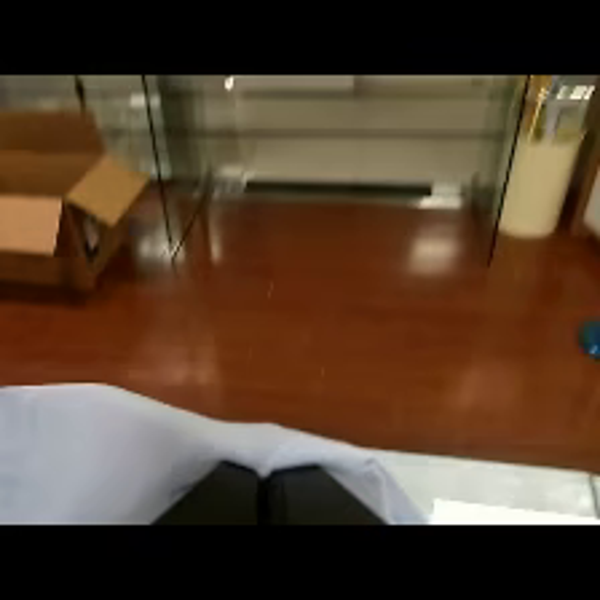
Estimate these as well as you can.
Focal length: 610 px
(1) What's the spatial distance between the spot at (68, 148) and the spot at (54, 170)?
a. 51 millimetres
b. 29 millimetres
Solution: a
(2) 480 millimetres — is the spot at (54, 170) closer than that to the camera?
a. No
b. Yes
Solution: a
(3) Tell me the distance from the viewpoint to the spot at (95, 148).
a. 1189 millimetres
b. 592 millimetres
c. 839 millimetres
d. 1685 millimetres
Solution: a
(4) depth of the spot at (68, 148)
a. 1191 millimetres
b. 718 millimetres
Solution: a
